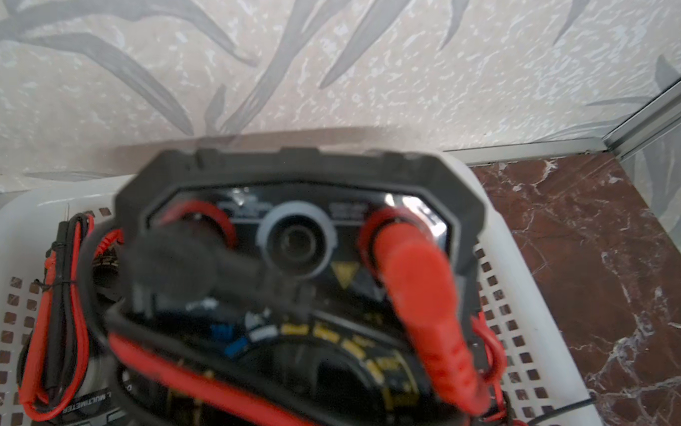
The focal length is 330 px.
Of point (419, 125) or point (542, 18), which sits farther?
point (419, 125)

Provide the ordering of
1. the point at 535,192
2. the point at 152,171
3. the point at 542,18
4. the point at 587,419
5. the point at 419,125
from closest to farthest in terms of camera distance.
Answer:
the point at 152,171 < the point at 587,419 < the point at 542,18 < the point at 419,125 < the point at 535,192

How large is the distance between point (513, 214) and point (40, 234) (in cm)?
46.2

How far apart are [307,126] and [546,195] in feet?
1.01

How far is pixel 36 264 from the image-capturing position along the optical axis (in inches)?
7.71

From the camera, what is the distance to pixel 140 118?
0.29 m

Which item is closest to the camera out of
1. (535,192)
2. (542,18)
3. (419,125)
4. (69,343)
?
(69,343)

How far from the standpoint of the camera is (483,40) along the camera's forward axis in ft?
1.12

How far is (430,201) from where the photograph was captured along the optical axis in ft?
0.21

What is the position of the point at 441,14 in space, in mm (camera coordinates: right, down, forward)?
(82, -157, 303)

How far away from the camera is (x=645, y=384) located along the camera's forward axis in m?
0.37

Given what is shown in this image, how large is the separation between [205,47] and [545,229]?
1.340ft

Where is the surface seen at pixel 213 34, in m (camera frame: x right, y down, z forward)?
(-0.098, -0.128, 0.249)

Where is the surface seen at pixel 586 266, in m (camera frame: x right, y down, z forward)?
(0.272, 0.058, 0.420)

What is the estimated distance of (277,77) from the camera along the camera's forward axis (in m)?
0.30

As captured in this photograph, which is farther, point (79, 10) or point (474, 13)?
point (474, 13)

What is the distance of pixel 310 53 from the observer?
11.49 inches

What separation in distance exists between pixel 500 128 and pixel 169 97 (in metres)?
0.41

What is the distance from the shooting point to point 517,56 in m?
0.38

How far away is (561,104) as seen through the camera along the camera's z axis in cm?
47.3

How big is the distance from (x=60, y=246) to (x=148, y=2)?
162mm

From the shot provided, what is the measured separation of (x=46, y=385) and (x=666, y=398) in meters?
0.52

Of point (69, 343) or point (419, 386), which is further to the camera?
point (69, 343)
